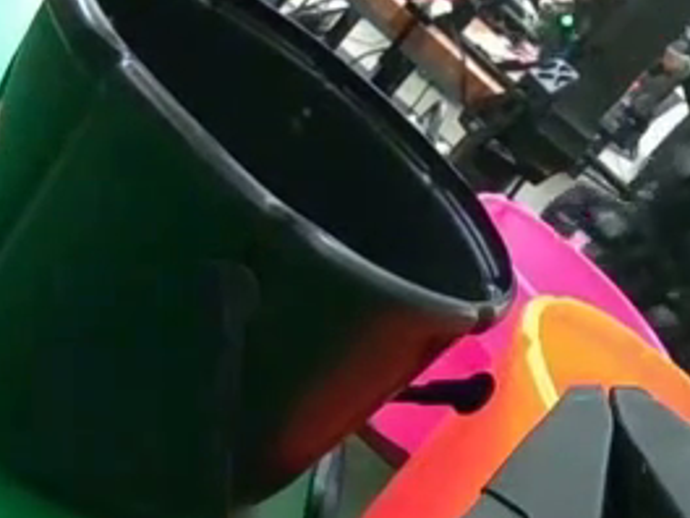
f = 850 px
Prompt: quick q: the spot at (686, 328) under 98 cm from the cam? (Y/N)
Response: Y

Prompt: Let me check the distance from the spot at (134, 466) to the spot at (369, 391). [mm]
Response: 73 mm

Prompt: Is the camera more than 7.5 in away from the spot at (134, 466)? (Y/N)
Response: Y

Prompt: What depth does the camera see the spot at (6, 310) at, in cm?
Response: 26.4 cm

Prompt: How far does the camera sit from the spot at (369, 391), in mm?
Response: 274 mm

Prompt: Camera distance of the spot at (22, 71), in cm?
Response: 25.7 cm

